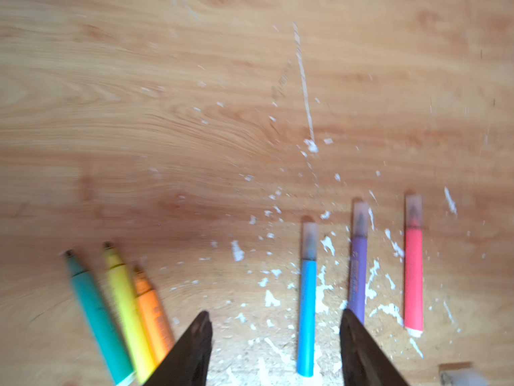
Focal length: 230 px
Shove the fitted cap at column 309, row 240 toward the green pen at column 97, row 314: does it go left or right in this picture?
left

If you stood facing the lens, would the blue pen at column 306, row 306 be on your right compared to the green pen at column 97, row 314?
no

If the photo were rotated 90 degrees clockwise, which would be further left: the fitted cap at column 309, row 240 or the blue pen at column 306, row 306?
the blue pen

